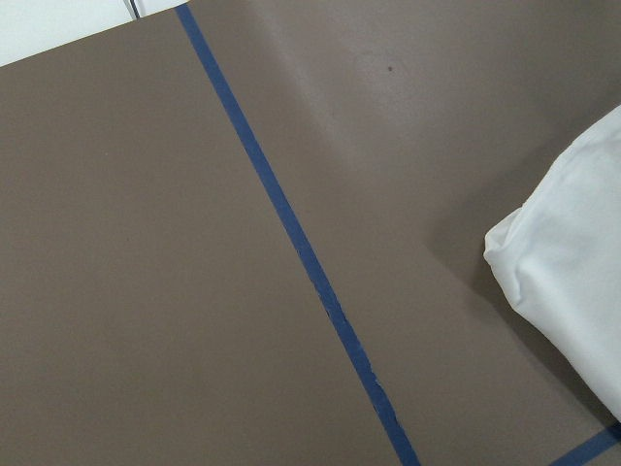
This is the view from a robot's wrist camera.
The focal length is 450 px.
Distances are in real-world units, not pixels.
the spot at pixel (408, 247) → the spot at pixel (205, 265) length - 136 mm
the spot at pixel (160, 364) distance from viewpoint - 276 mm
depth of the spot at pixel (408, 247) - 304 mm
depth of the spot at pixel (270, 194) - 310 mm
sensor-to-spot at pixel (615, 80) distance - 351 mm
camera range to the spot at pixel (15, 440) - 261 mm
the spot at pixel (233, 206) camera depth - 306 mm
